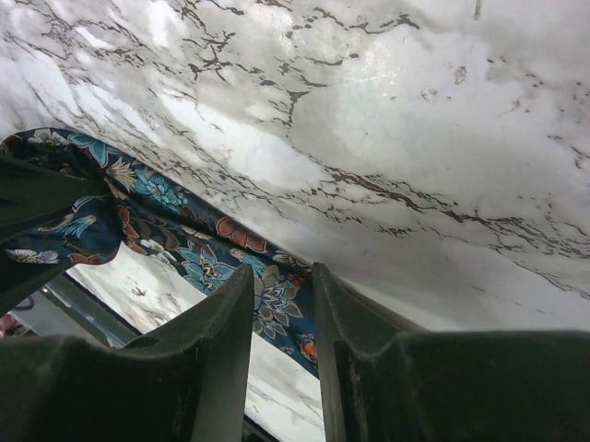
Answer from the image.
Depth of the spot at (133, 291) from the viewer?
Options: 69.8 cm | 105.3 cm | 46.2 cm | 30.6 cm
30.6 cm
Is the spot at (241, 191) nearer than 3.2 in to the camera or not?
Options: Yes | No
No
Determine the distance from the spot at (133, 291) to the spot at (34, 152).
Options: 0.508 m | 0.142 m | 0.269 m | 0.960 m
0.142 m
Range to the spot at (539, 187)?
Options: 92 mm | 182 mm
92 mm
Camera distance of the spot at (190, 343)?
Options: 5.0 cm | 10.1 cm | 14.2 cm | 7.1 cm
7.1 cm
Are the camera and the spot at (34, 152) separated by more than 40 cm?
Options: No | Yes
No
